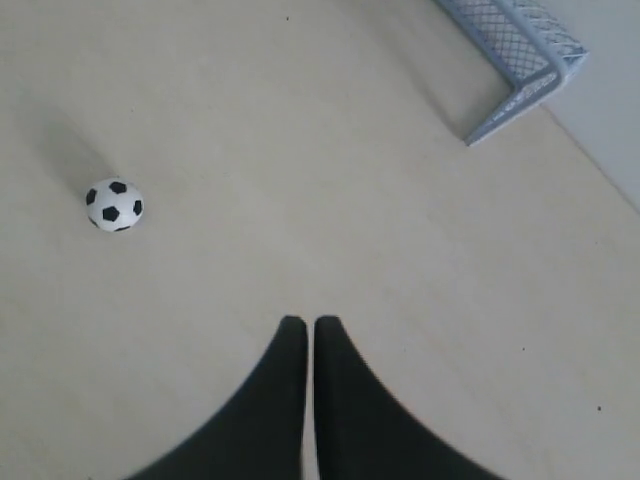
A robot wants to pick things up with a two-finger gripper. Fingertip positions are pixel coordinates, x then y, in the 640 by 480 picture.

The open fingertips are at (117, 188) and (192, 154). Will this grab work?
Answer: No

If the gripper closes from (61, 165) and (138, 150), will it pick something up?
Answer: No

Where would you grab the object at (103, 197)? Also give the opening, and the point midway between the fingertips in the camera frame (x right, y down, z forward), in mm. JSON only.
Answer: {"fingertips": [[74, 228], [157, 195]], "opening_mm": 56, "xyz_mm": [-136, -5, 336]}

